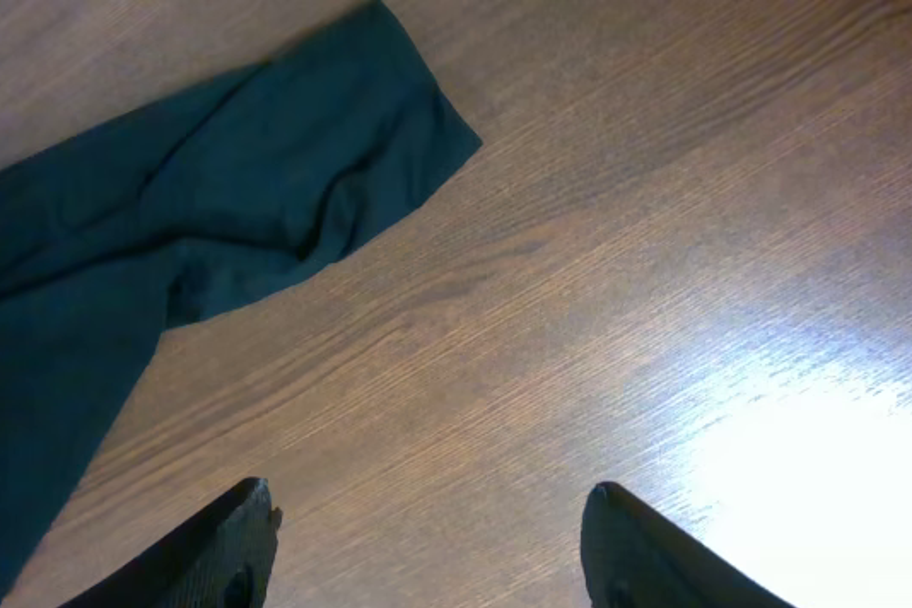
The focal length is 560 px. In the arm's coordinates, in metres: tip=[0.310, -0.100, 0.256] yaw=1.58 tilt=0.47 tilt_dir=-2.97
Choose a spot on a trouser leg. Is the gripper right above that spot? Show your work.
Trouser leg: pixel (195, 190)
Going straight down, the gripper lands at: (461, 372)
Error right in the picture ~ -0.181 m
Error up in the picture ~ 0.121 m
Picture right, in the arm's axes = (cos(yaw), sin(yaw)) = (cos(1.58), sin(1.58)) = (-0.009, 1.000)
Picture up, in the arm's axes = (-sin(yaw), cos(yaw)) = (-1.000, -0.009)
Move = error right * picture right + error up * picture up = -0.181 * (-0.009, 1.000) + 0.121 * (-1.000, -0.009) = (-0.119, -0.182) m
New position = tip + move = (0.310, -0.100) + (-0.119, -0.182) = (0.191, -0.282) m
Length of the move = sqrt((-0.119)**2 + (-0.182)**2) = 0.217 m
Lined up (within 0.02 m)? 0.217 >= 0.02, so no
